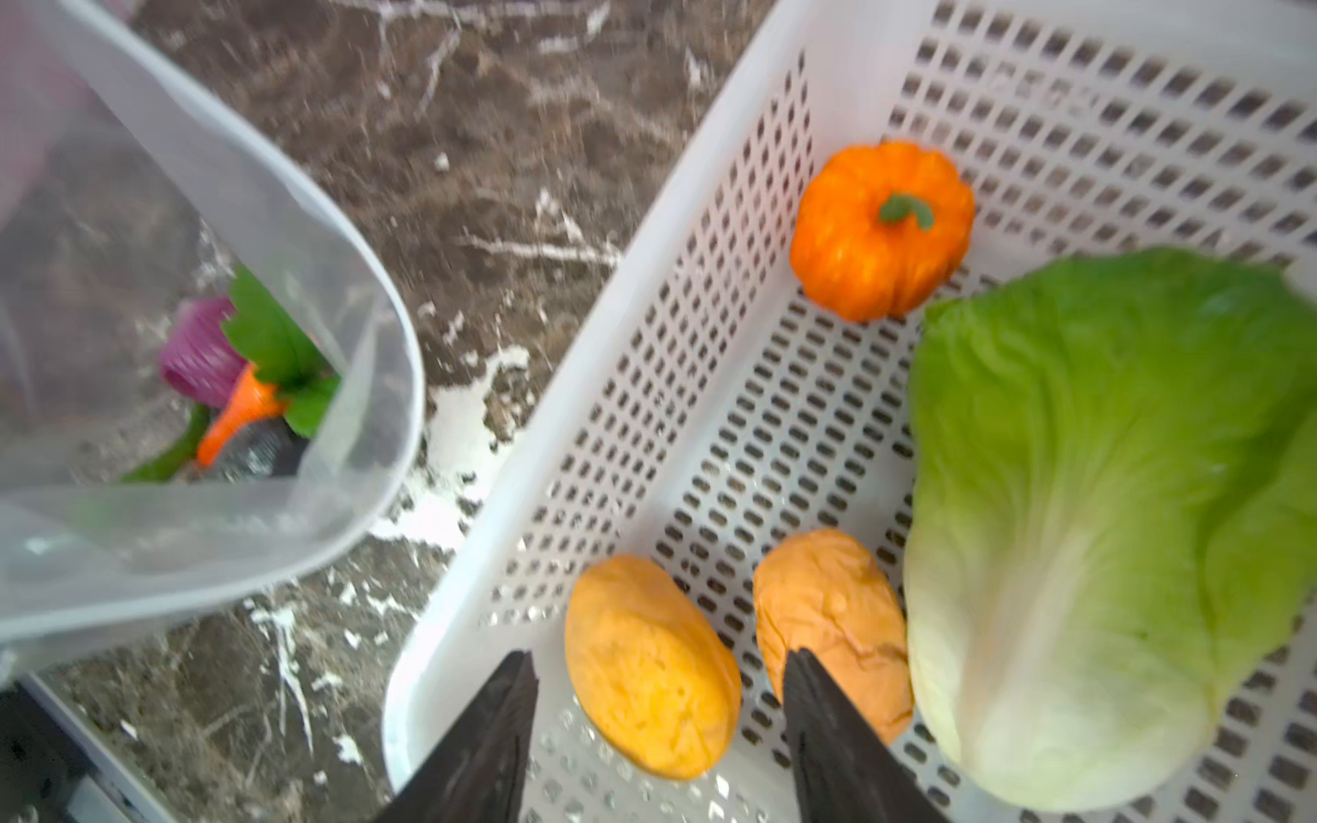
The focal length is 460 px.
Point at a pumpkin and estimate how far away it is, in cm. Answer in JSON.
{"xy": [885, 218], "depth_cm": 19.9}
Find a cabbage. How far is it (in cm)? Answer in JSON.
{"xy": [1113, 544], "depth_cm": 13.3}
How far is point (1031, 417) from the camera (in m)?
0.15
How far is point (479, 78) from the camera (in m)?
0.33
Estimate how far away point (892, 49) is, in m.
0.19
